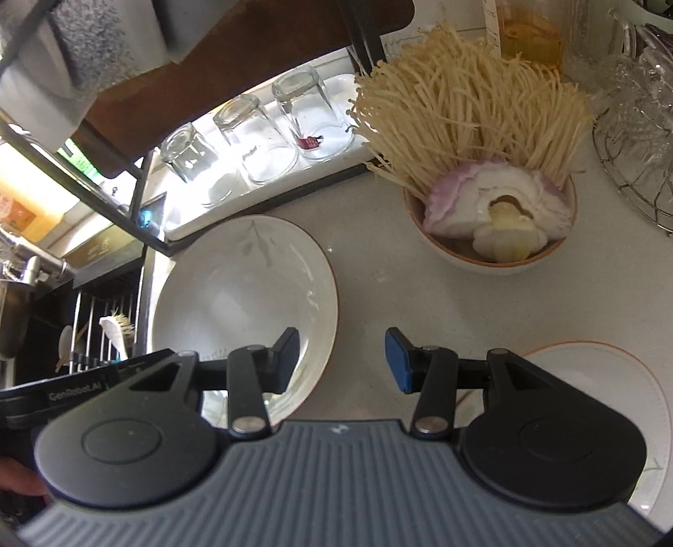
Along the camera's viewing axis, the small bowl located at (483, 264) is 0.157 meters out.
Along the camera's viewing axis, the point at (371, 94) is 0.180 meters out.
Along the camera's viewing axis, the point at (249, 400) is 0.063 meters out.
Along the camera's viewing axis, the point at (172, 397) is 0.059 meters out.
